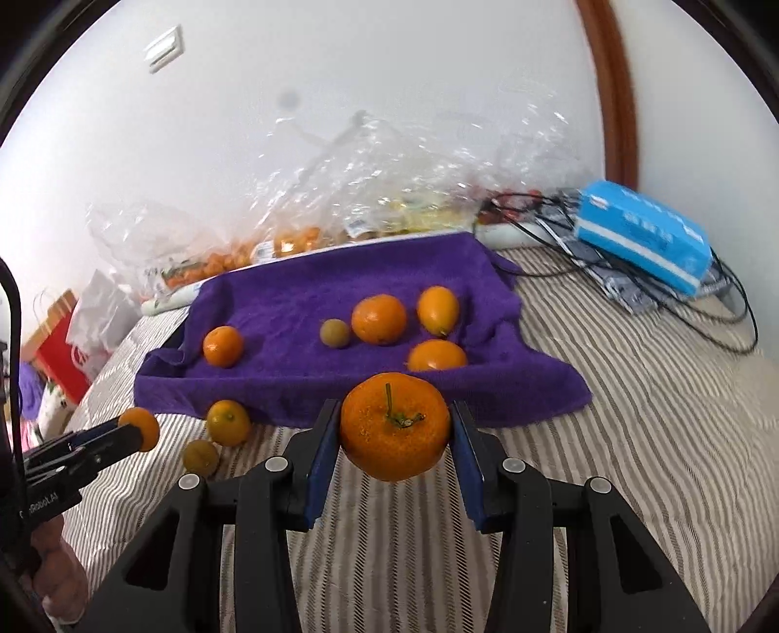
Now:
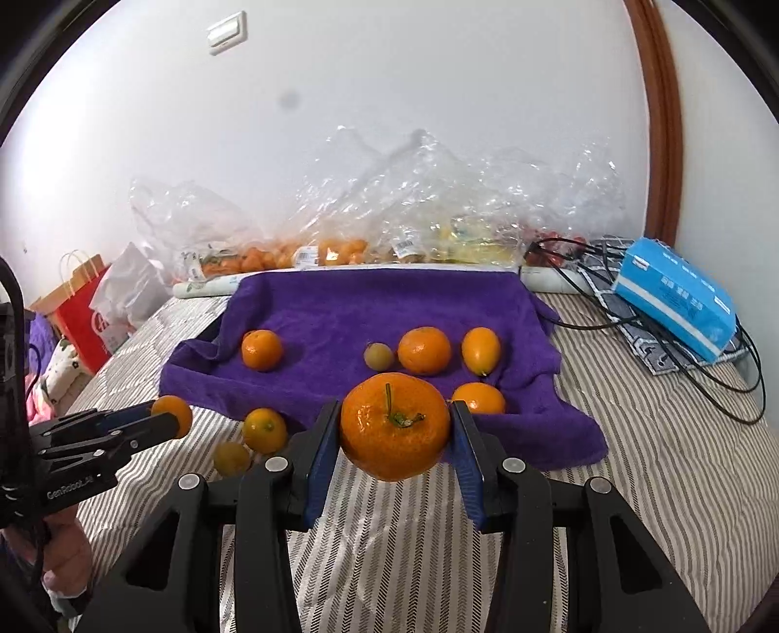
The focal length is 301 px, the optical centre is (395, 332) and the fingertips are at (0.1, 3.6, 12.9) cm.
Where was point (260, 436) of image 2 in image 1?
[222, 428]
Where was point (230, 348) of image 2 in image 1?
[195, 351]
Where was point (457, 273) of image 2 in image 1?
[410, 241]
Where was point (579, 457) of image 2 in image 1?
[558, 406]
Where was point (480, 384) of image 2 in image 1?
[438, 341]
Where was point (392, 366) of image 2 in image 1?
[351, 340]
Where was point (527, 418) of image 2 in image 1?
[491, 368]
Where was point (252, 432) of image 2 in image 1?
[215, 425]
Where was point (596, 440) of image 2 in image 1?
[576, 386]
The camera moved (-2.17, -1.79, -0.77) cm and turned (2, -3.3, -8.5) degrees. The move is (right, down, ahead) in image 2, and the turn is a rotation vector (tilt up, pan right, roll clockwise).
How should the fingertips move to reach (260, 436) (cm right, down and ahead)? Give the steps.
Same point in image 1: (222, 428)
Lens distortion: too large to triangulate
Estimated depth: about 18.0 cm
Right of the camera: about -9.1 cm
Down from the camera: about 7.1 cm
Offset = (right, down, depth) - fingertips = (-9.1, 7.1, 18.0) - (0.1, 3.6, 12.9) = (-9.2, 3.5, 5.1) cm
Would closing now pinch that exact spot? no
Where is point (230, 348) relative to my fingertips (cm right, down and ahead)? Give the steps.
Same point in image 1: (195, 351)
Lens distortion: too large to triangulate
Estimated depth: about 29.1 cm
Right of the camera: about -17.8 cm
Down from the camera: about 1.8 cm
Offset = (right, down, depth) - fingertips = (-17.8, 1.8, 29.1) - (0.1, 3.6, 12.9) = (-17.9, -1.8, 16.2) cm
Would closing now pinch that exact spot? no
